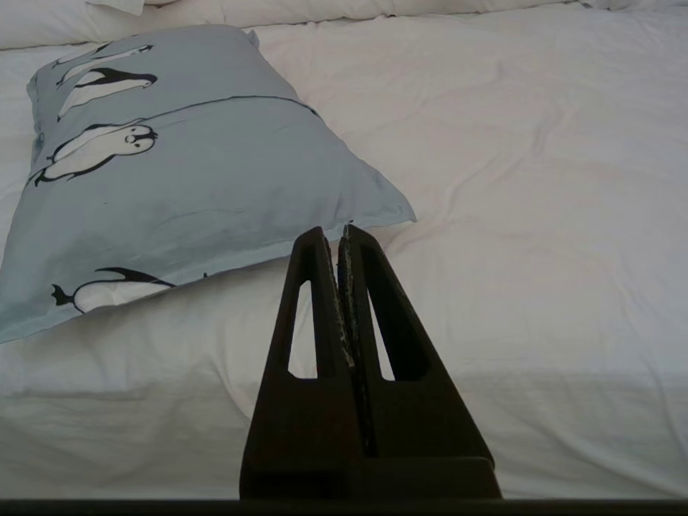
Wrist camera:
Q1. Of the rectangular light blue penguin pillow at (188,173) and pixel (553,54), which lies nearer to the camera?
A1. the rectangular light blue penguin pillow at (188,173)

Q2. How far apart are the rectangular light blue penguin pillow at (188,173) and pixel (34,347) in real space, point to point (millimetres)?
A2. 216 millimetres

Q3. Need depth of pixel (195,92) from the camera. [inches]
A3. 17.5 inches

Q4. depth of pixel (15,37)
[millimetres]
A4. 981 millimetres

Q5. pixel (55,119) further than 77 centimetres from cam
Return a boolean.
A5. false

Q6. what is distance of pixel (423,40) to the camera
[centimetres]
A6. 97.1 centimetres

